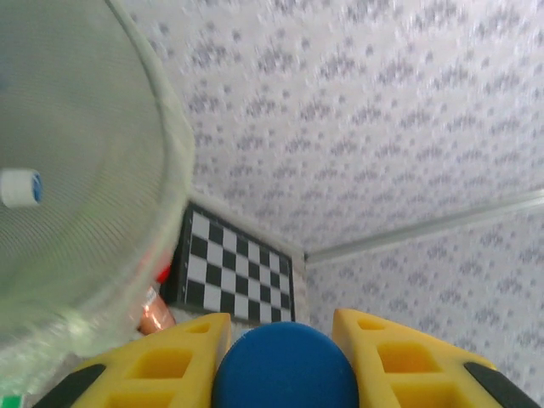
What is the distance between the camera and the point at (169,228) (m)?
0.202 m.
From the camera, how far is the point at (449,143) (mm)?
621 mm.
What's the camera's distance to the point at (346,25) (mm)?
405 mm.
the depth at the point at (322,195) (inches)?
30.2 in.
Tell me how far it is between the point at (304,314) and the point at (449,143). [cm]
56.2 cm.
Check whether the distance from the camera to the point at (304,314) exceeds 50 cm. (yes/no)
Yes.
